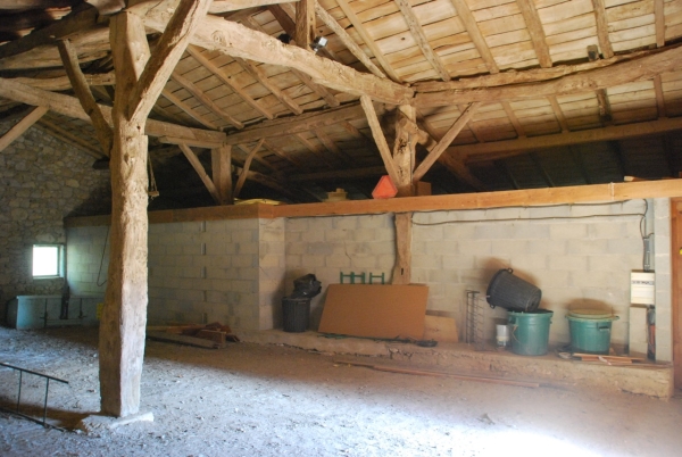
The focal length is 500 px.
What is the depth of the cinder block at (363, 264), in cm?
636.7
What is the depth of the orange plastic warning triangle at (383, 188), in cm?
619.9
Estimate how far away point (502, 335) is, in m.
5.223
